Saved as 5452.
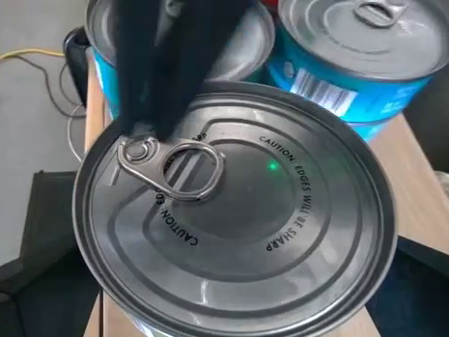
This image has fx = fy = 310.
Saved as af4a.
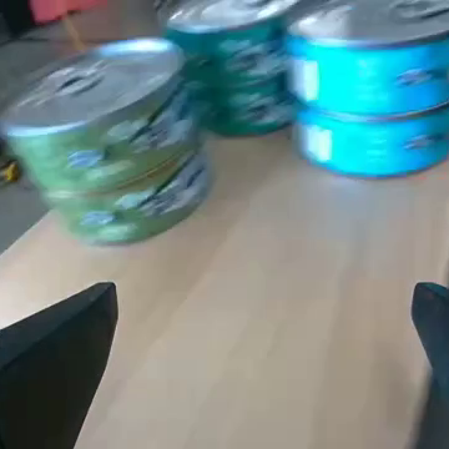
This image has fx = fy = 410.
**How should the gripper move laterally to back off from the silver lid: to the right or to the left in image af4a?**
Left.

